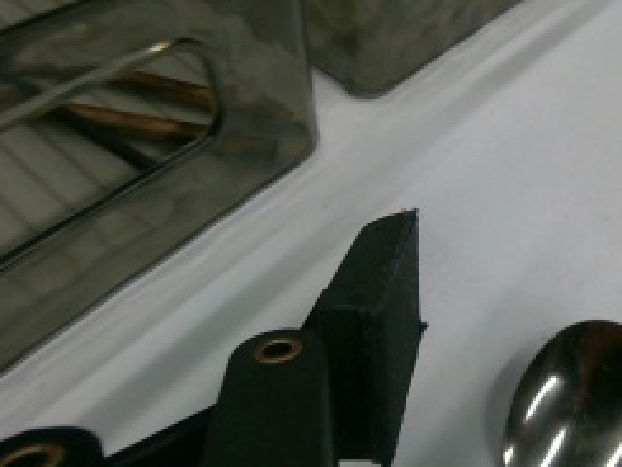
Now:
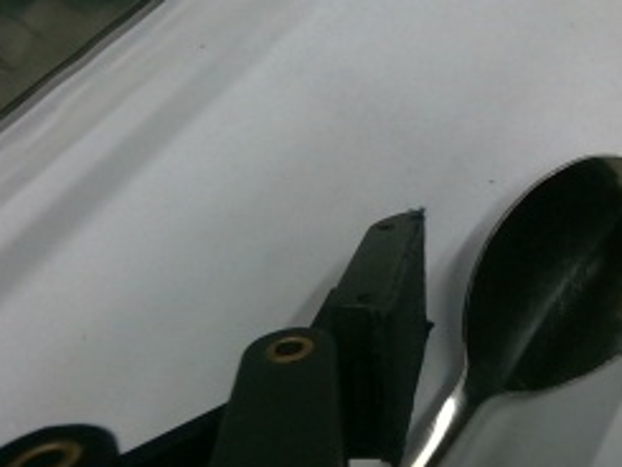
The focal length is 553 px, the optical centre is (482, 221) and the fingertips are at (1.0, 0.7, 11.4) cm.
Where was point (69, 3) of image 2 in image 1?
[236, 169]
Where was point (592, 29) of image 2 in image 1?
[619, 222]
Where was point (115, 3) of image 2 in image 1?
[263, 170]
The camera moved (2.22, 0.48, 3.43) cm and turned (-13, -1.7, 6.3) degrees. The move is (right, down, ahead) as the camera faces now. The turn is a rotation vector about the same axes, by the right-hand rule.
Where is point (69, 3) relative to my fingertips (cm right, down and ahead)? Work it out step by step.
In image 1: (236, 169)
Lens distortion: small
With the camera's turn undone = (236, 169) rotated by (13, 1.7, -6.3) degrees = (234, 67)
Parallax in x = 234 - 69 = 165 px
Pixels from centre = 234 - 482 = -248 px
Depth = (focal length * move right - pixels from centre * move ahead) / parallax = (553 * 2.22 - (-248) * 3.43) / 165 = (1227.66 - (-850.64)) / 165 = 2078.3 / 165 = 12.6 cm
Right of the camera = (x - centre x) * depth / focal length = (69 - 482) * 12.6 / 553 = -9.4 cm
Down from the camera = (y - centre y) * depth / focal length = (3 - 221) * 12.6 / 553 = -5.0 cm
Offset = (right, down, depth) - fingertips = (-9.4, -5.0, 12.6) - (1.0, 0.7, 11.4) = (-10.4, -5.7, 1.2) cm
Would closing now pinch that exact spot? no
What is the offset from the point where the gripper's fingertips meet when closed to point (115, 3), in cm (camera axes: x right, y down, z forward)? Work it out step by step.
In image 1: (263, 170)
Lens distortion: small
With the camera's turn undone = (263, 170) rotated by (13, 1.7, -6.3) degrees = (261, 65)
Parallax in x = 261 - 115 = 146 px
Pixels from centre = 261 - 482 = -221 px
Depth = (focal length * move right - pixels from centre * move ahead) / parallax = (553 * 2.22 - (-221) * 3.43) / 146 = (1227.66 - (-758.03)) / 146 = 1985.69 / 146 = 13.6 cm
Right of the camera = (x - centre x) * depth / focal length = (115 - 482) * 13.6 / 553 = -9.0 cm
Down from the camera = (y - centre y) * depth / focal length = (3 - 221) * 13.6 / 553 = -5.4 cm
Offset = (right, down, depth) - fingertips = (-9.0, -5.4, 13.6) - (1.0, 0.7, 11.4) = (-10.0, -6.1, 2.2) cm
Would closing now pinch that exact spot? no
